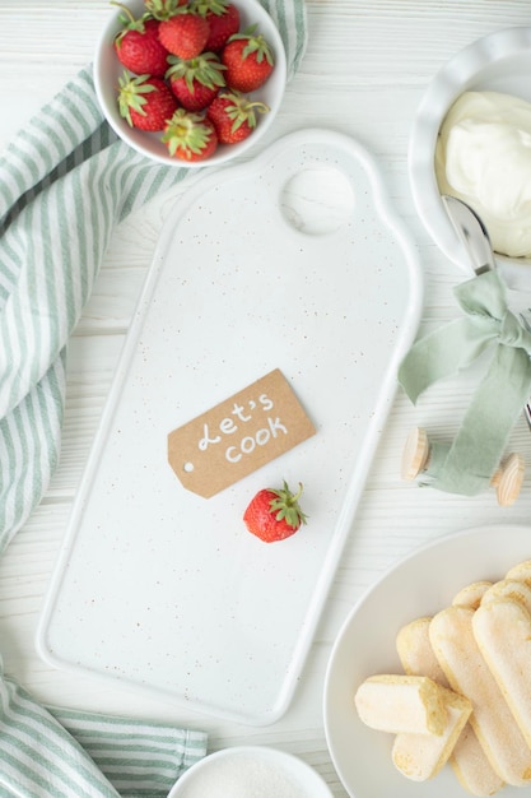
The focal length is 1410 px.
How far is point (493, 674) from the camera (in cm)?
81.4
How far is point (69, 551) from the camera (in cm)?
82.4
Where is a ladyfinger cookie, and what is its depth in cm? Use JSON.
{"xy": [467, 738], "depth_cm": 82.5}
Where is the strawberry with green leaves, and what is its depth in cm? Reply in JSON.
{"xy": [140, 45], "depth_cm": 74.4}
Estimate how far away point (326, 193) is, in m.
0.83
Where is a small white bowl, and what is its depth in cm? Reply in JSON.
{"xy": [250, 775], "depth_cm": 82.2}
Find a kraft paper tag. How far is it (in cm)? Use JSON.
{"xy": [238, 436], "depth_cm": 82.3}
